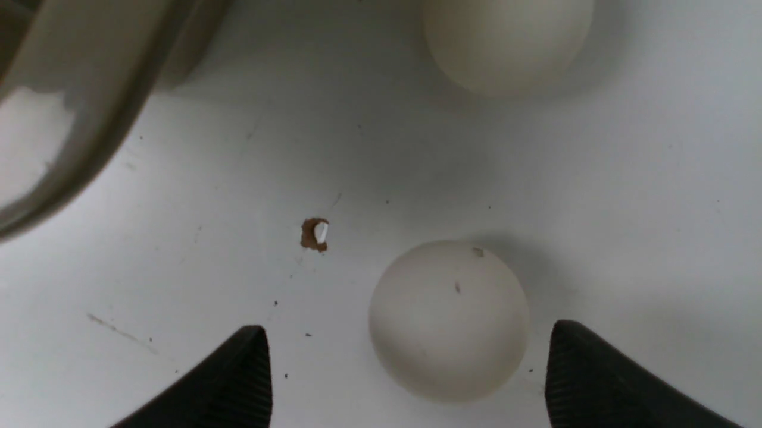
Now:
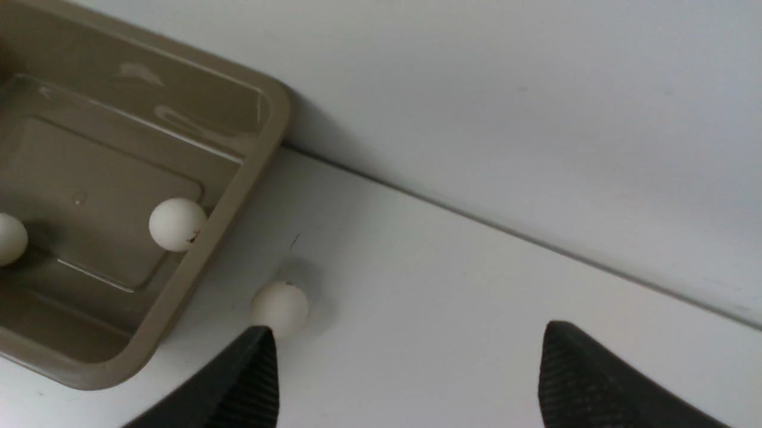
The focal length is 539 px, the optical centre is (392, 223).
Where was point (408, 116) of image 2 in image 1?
out of view
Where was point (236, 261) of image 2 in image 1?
out of view
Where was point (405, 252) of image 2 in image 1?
out of view
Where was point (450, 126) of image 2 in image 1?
out of view
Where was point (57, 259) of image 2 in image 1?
out of view
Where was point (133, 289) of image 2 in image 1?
out of view
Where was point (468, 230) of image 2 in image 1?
out of view
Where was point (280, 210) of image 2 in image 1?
out of view
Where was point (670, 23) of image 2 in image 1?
out of view
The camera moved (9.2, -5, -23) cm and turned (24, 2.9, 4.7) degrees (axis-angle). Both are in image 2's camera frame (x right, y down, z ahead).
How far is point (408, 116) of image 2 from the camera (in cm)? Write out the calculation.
Match in image 1: out of view, so can't triangulate
Estimated depth ~ 36.2 cm
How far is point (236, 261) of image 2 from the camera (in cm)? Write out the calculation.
Match in image 1: out of view, so can't triangulate
Estimated depth ~ 40.5 cm
